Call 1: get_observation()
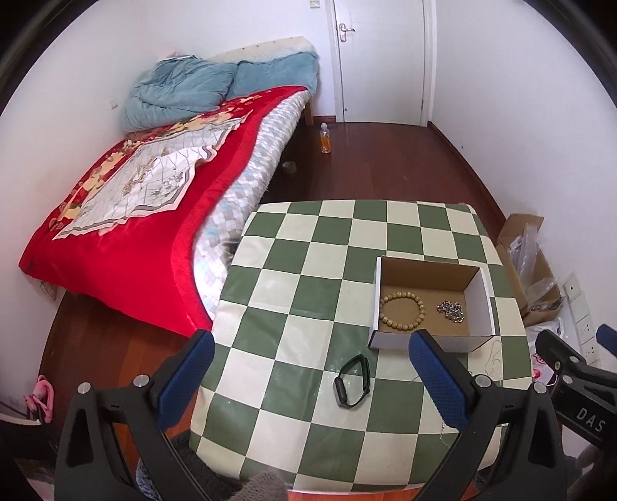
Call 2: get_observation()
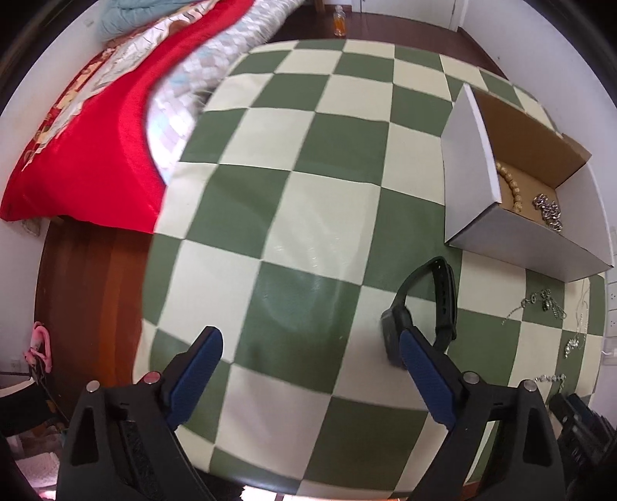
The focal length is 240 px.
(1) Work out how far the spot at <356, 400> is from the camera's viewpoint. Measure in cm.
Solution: That's 14.1cm.
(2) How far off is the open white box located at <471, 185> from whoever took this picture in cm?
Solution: Around 12.1cm.
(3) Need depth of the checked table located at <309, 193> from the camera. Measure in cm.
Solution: Its depth is about 18.2cm.
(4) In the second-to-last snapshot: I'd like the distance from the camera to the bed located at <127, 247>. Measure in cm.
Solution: The bed located at <127, 247> sits about 45.9cm away.
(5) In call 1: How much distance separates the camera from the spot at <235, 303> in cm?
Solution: Close to 40.0cm.
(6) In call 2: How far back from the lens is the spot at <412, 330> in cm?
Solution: Roughly 10.3cm from the viewpoint.
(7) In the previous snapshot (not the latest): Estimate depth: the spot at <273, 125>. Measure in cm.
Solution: Approximately 92.3cm.
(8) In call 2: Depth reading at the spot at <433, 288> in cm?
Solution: About 15.4cm.
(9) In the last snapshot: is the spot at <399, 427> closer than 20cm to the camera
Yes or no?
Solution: Yes
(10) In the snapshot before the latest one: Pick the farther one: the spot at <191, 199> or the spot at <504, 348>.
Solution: The spot at <191, 199> sits farther back.
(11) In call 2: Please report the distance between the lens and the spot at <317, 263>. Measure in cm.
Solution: 16.7cm or so.
